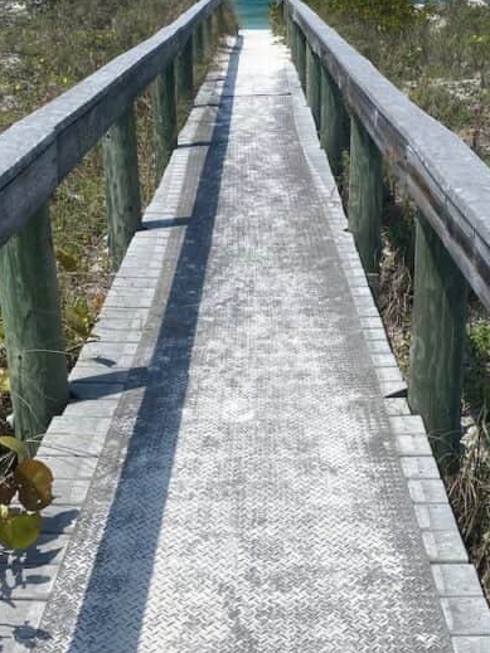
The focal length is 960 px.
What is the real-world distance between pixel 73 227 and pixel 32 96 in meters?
5.69

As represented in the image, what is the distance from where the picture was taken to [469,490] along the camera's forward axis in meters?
2.99

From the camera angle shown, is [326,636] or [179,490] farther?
[179,490]

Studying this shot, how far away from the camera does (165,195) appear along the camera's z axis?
20.9ft

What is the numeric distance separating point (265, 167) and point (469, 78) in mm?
6379

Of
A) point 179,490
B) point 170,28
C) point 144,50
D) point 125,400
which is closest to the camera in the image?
point 179,490

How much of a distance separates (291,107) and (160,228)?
498cm

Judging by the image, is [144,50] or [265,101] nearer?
[144,50]

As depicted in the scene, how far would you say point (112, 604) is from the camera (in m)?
2.36

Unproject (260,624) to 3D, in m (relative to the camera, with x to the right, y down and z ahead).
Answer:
(0.04, 0.72, 2.28)

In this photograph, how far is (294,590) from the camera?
2.41 metres

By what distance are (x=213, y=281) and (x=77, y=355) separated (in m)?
0.95

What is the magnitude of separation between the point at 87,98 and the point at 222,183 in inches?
119

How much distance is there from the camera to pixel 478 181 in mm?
2470

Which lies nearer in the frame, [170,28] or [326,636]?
[326,636]

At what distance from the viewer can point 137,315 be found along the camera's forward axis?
429cm

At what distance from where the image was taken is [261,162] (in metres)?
7.48

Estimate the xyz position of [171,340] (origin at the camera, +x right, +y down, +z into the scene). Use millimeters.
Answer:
(-301, 61, 4021)

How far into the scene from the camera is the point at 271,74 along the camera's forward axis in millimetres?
13047

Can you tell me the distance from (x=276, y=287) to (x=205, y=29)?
33.3 feet

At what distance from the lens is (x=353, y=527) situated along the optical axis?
2671mm

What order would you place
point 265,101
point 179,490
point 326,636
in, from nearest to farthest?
point 326,636
point 179,490
point 265,101

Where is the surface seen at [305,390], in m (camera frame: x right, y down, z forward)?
(0.23, 0.24, 3.55)
